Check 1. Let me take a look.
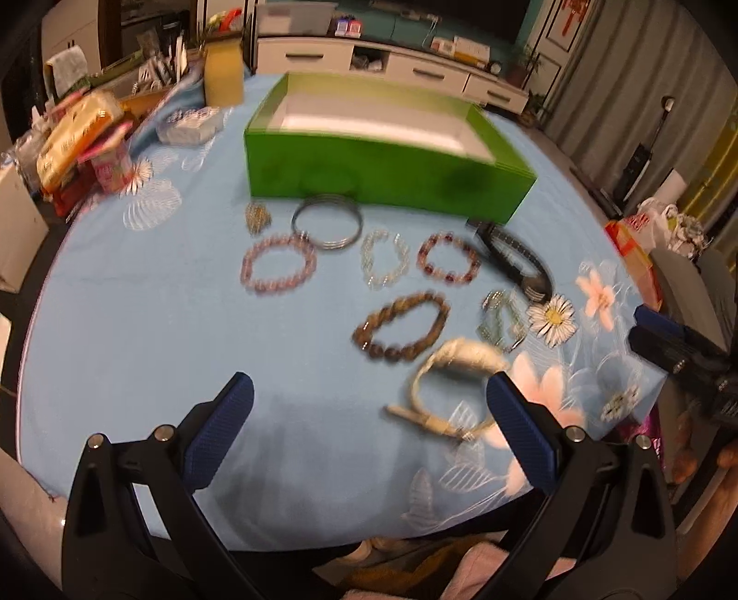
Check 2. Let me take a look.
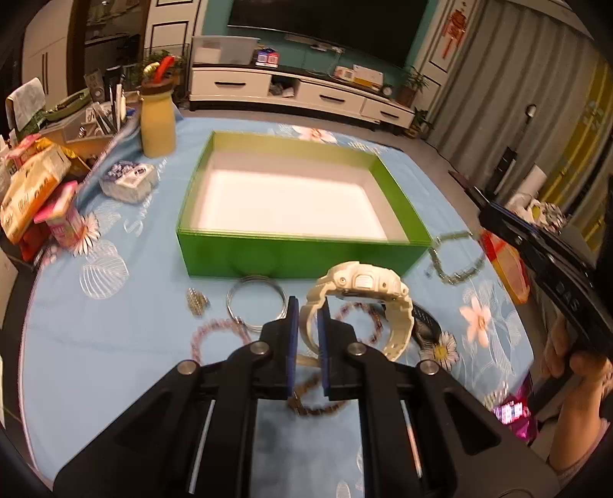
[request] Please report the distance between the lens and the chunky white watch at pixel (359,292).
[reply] 11.2 centimetres
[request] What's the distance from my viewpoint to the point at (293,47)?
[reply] 150.4 centimetres
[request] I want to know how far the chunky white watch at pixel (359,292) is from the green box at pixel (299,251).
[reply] 11.5 centimetres
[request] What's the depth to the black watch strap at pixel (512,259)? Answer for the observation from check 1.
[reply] 26.7 centimetres
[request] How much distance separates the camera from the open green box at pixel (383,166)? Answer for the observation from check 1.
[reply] 22.6 centimetres
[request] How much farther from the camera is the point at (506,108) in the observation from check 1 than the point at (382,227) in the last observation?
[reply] 138.1 centimetres
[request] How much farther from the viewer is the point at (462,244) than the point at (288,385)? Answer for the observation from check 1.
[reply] 9.5 centimetres
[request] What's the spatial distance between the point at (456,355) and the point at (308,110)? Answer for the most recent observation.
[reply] 200.7 centimetres
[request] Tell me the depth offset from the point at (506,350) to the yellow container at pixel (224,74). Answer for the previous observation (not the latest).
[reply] 9.4 centimetres
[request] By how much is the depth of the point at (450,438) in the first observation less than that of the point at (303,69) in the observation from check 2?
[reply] 147.3 centimetres
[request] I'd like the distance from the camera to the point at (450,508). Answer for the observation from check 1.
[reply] 13.6 centimetres
